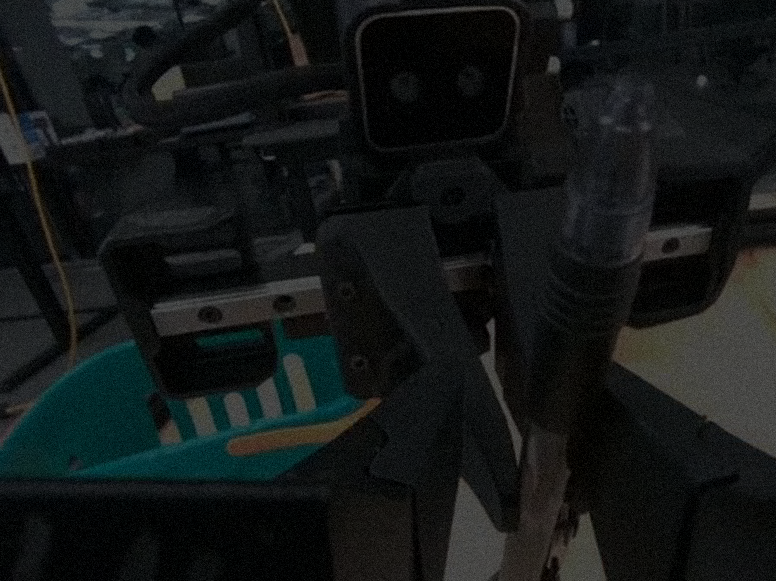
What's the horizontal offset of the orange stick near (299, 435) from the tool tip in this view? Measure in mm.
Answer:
99 mm left
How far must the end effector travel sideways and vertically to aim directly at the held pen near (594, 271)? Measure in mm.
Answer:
6 mm right and 32 mm up
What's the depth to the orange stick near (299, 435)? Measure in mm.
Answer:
around 291 mm
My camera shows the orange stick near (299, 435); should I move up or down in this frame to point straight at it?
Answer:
down
